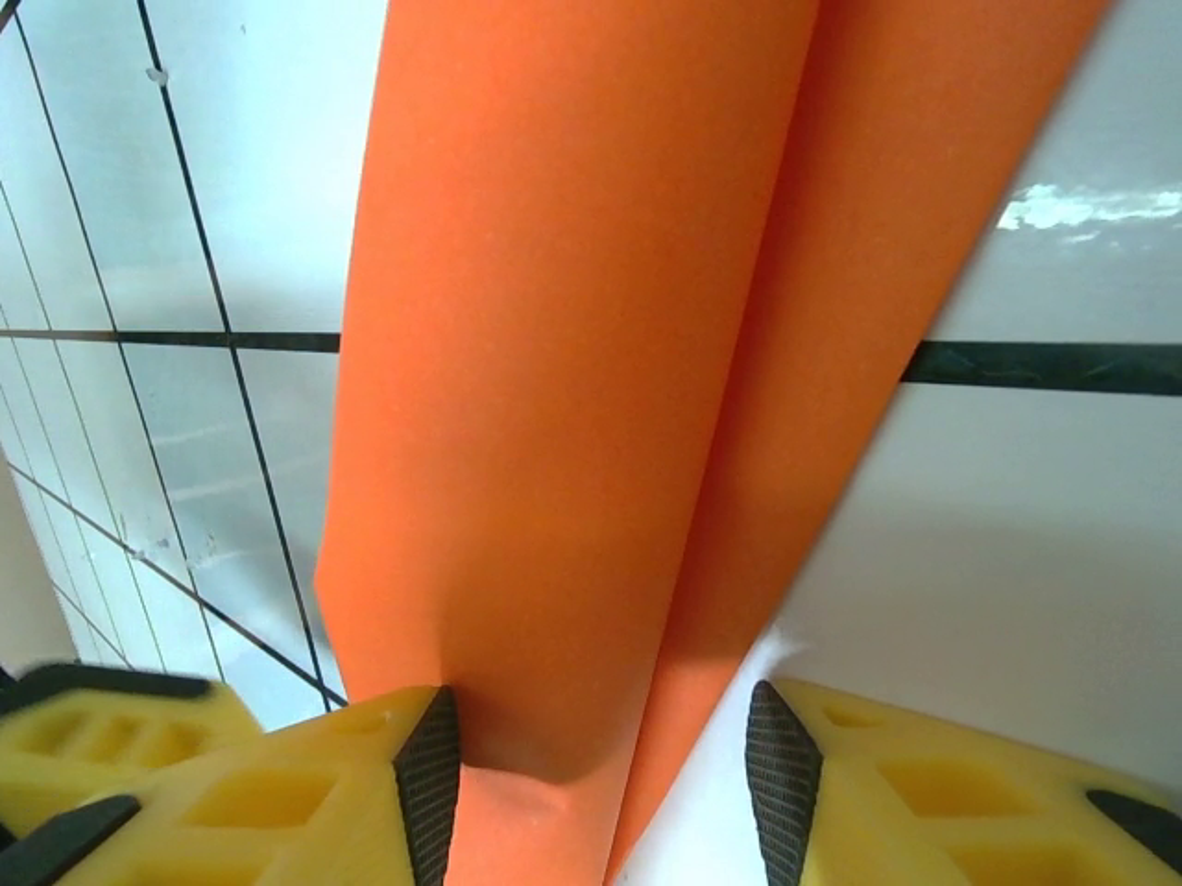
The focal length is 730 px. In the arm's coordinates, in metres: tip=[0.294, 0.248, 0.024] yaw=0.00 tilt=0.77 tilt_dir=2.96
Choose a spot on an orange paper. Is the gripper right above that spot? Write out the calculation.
Orange paper: at (573, 333)
Spot straight below the gripper: (606, 719)
Gap right in the image ≈ 0.002 m
Gap up in the image ≈ 0.050 m
Image right, in the arm's axes = (cos(yaw), sin(yaw)) = (cos(0.00), sin(0.00)) = (1.000, 0.000)
Image up, in the arm's axes = (-sin(yaw), cos(yaw)) = (0.000, 1.000)
Move = gap right * image right + gap up * image up = 0.002 * (1.000, 0.000) + 0.050 * (0.000, 1.000) = (0.002, 0.050) m
Goal = tip + move = (0.294, 0.248) + (0.002, 0.050) = (0.296, 0.298) m
Distance to move = sqrt(0.002^2 + 0.050^2) = 0.050 m
Lined up (within 0.02 m)? 0.050 >= 0.02, so no
